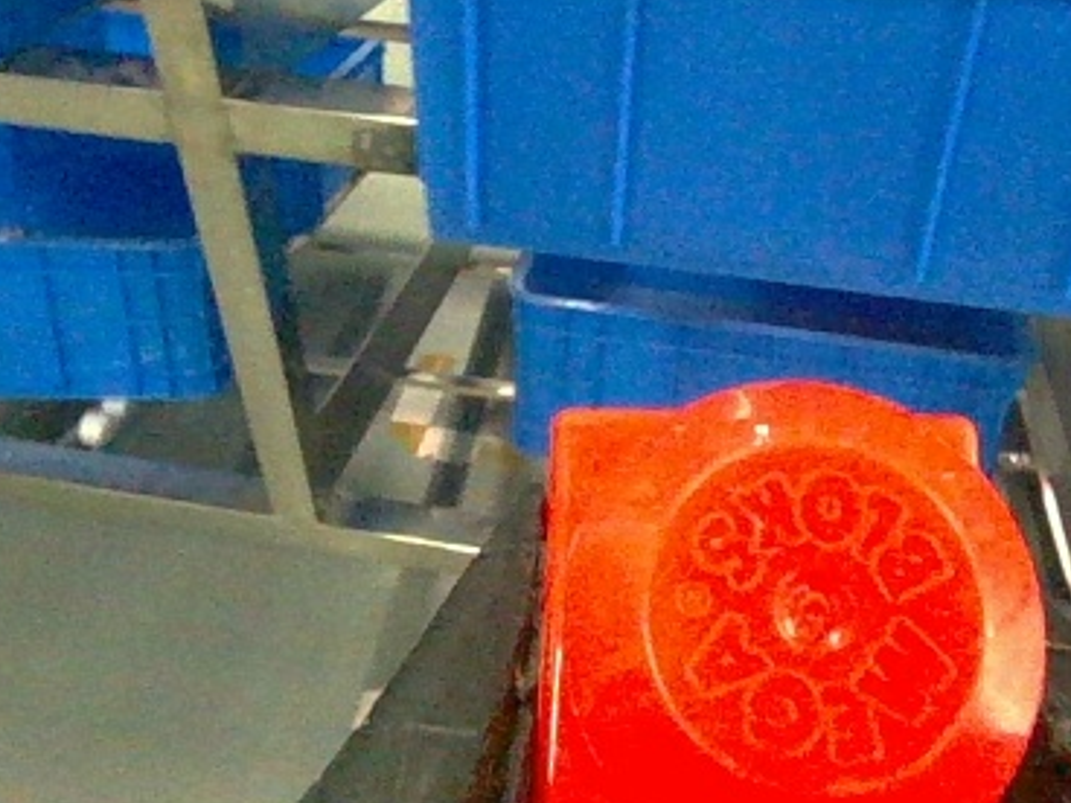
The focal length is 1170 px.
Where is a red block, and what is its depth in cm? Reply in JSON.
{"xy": [787, 641], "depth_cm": 7.1}
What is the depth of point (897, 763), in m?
0.07
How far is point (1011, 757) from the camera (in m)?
0.07
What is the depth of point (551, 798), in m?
0.07
